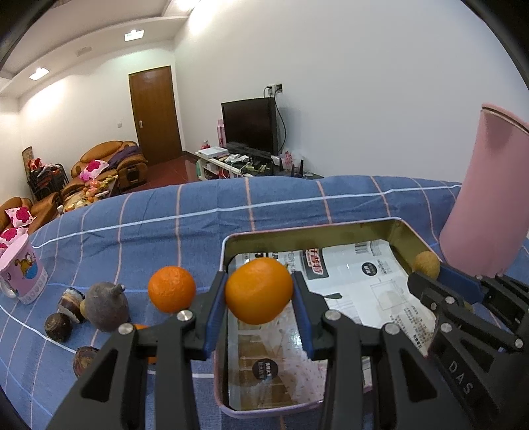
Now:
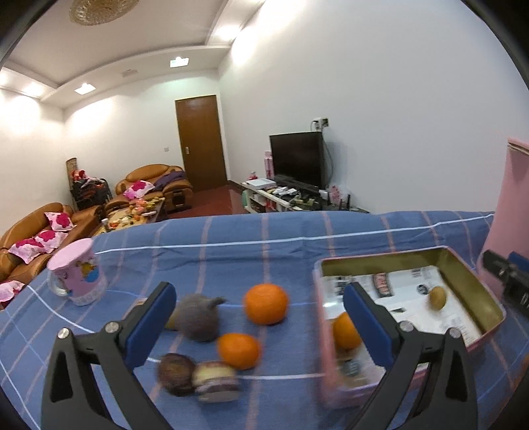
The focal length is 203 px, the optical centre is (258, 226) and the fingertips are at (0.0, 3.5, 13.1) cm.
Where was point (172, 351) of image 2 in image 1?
[90, 344]
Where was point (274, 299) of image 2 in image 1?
[177, 283]
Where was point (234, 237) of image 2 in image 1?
[149, 214]
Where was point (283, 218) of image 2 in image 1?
[199, 188]
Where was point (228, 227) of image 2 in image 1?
[144, 203]
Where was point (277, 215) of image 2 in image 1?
[193, 186]
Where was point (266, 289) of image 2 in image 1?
[170, 272]
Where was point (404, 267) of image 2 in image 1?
[345, 241]
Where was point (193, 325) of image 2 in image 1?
[97, 316]
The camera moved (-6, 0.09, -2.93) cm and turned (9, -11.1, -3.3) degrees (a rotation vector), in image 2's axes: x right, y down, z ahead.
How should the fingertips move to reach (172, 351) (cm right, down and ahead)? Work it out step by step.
In image 1: (90, 344)
Lens distortion: too large to triangulate
Depth by eye ≈ 16.6 cm
Right of the camera ≈ -8.9 cm
Down from the camera ≈ 12.9 cm
From the fingertips = (right, down, depth) − fingertips = (-8.9, 12.9, 16.6) − (0.0, 3.5, 13.1) = (-8.9, 9.4, 3.5) cm
Between the fingers? no
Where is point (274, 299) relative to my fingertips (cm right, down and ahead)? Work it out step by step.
In image 1: (177, 283)
Lens distortion: too large to triangulate
Depth by eye ≈ 19.1 cm
Right of the camera ≈ 1.6 cm
Down from the camera ≈ 7.2 cm
From the fingertips = (right, down, depth) − fingertips = (1.6, 7.2, 19.1) − (0.0, 3.5, 13.1) = (1.6, 3.7, 6.0) cm
Between the fingers? no
